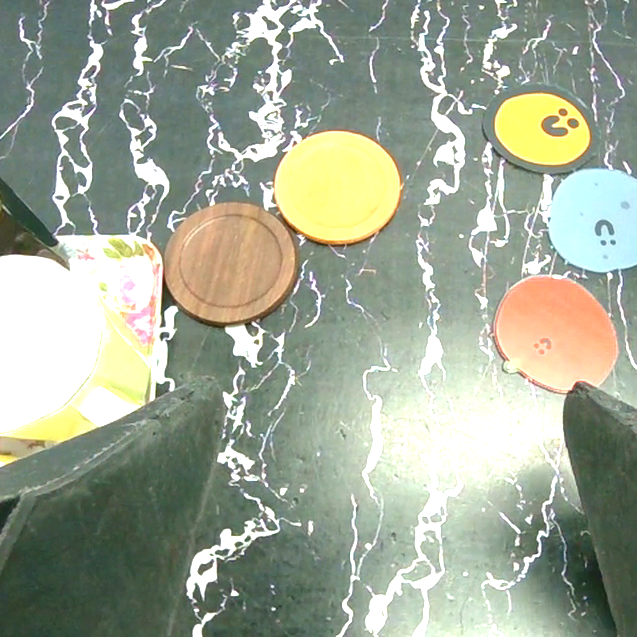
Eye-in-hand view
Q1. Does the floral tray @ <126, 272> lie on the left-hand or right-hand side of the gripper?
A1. left

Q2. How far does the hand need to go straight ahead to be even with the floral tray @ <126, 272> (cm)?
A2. around 19.1 cm

